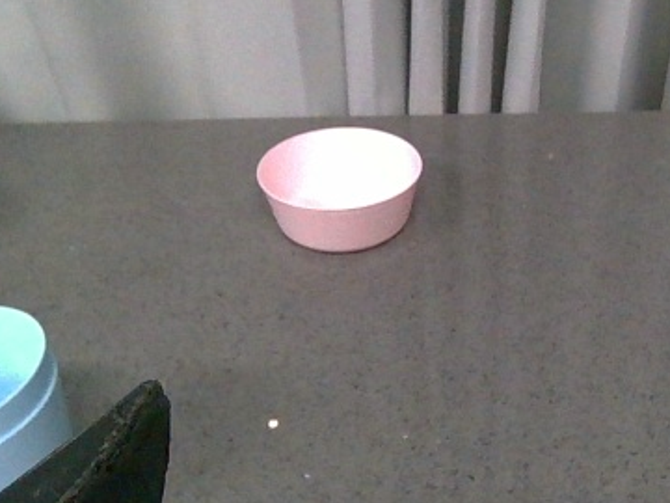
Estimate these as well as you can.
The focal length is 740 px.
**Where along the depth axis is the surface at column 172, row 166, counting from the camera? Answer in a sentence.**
The surface at column 172, row 166 has a depth from the camera of 65.8cm.

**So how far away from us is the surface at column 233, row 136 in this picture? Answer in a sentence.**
In this image, the depth of the surface at column 233, row 136 is roughly 70.0cm.

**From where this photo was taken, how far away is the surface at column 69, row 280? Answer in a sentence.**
Looking through the camera, the surface at column 69, row 280 is about 53.1cm away.

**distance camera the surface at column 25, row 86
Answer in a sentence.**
The z-distance from the camera to the surface at column 25, row 86 is 74.2cm.

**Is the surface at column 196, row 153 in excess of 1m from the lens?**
no

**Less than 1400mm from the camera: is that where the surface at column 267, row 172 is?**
yes

